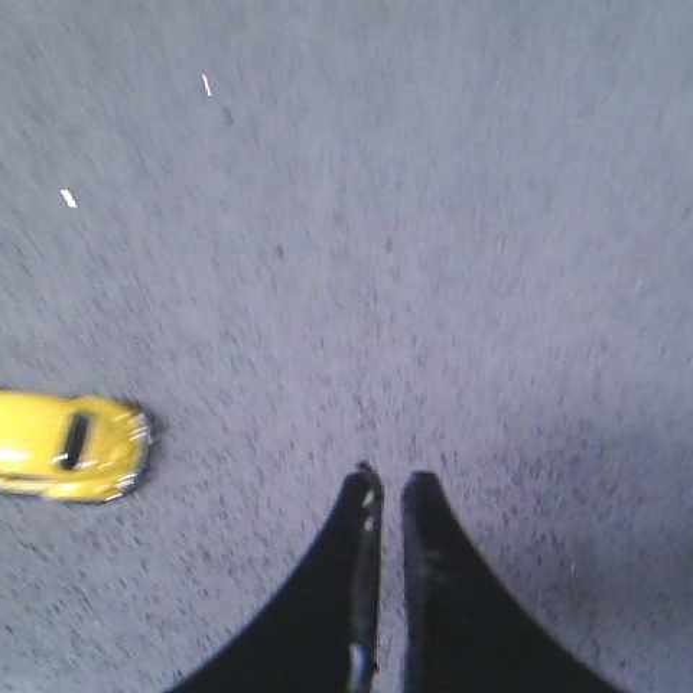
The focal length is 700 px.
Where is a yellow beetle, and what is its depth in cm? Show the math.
Position in the image: (68, 448)
Endpoints: (28, 492), (36, 394)
Size in pixels = sqrt((36 - 28)^2 + (492 - 394)^2) = 98 px
Actual size ≈ 4.4 cm
Depth = focal length * actual size / size in pixels = 700 * 4.4 / 98 = 31.4 cm
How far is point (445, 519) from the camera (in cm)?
9.8
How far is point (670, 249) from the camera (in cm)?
39.5
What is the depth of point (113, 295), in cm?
37.4
